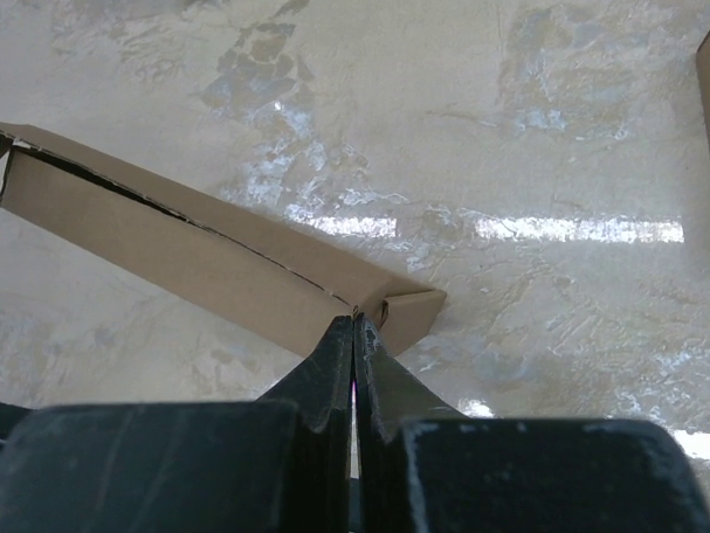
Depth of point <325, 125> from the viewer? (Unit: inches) Approximately 12.6 inches.
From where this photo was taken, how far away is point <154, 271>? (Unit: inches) Approximately 7.5 inches.
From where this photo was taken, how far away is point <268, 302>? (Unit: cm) Approximately 17.3 centimeters.
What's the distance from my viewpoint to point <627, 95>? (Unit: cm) Approximately 25.3 centimeters.
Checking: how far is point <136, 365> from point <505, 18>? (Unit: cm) Approximately 36.2 centimeters.
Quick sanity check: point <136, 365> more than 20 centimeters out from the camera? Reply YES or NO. YES.
